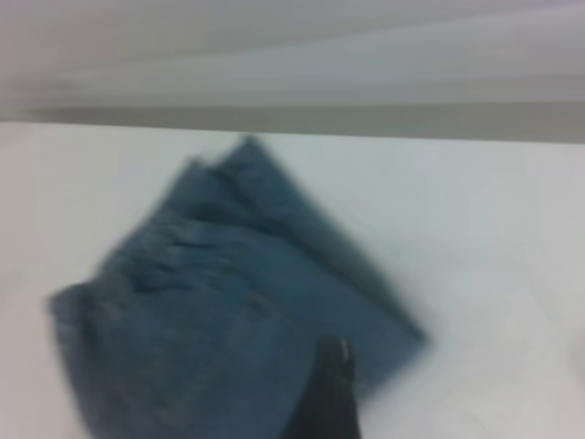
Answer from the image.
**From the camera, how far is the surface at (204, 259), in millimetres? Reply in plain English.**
From where the picture was taken, the surface at (204, 259) is about 461 millimetres away.

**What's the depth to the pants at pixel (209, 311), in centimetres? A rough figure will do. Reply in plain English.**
Relative to the camera, the pants at pixel (209, 311) sits at a depth of 44 centimetres.

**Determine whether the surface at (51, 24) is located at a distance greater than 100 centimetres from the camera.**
No

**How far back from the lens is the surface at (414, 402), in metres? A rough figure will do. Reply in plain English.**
The depth of the surface at (414, 402) is 0.35 metres.

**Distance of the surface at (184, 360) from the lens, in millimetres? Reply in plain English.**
Seen from the camera, the surface at (184, 360) lies at a depth of 439 millimetres.

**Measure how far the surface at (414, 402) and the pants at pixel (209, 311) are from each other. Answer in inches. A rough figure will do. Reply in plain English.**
The segment joining the surface at (414, 402) and the pants at pixel (209, 311) has a length of 7 inches.

